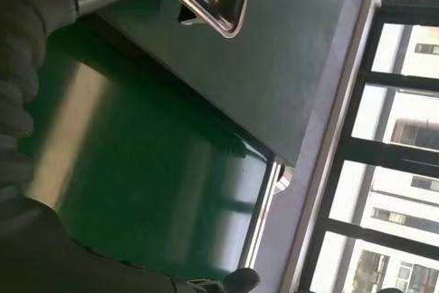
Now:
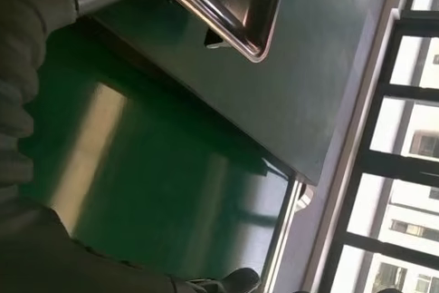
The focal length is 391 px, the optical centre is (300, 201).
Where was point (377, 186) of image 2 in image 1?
[359, 173]
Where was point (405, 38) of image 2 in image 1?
[386, 26]
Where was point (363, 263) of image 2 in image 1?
[345, 250]
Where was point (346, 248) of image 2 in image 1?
[328, 234]
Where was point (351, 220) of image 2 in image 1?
[333, 207]
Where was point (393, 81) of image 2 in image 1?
[374, 68]
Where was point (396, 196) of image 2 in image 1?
[377, 183]
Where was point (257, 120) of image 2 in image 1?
[235, 101]
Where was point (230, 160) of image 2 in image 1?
[211, 143]
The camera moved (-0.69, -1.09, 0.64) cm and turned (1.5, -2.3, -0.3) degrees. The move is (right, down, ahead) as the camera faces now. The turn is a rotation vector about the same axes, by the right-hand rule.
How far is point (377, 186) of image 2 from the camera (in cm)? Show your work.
In image 1: (359, 173)
Lens distortion: small
Corrected for the turn = (359, 173) rotated by (-1.5, 2.3, 0.3) degrees = (375, 183)
Parallax in y = 183 - 186 = -3 px, too small to triangulate
Depth by eye ~ 272.1 cm
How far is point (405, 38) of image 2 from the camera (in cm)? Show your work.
In image 1: (386, 26)
Lens distortion: small
Corrected for the turn = (386, 26) rotated by (-1.5, 2.3, 0.3) degrees = (402, 37)
Parallax in x = 402 - 405 = -3 px, too small to triangulate
Depth by eye ~ 303.5 cm
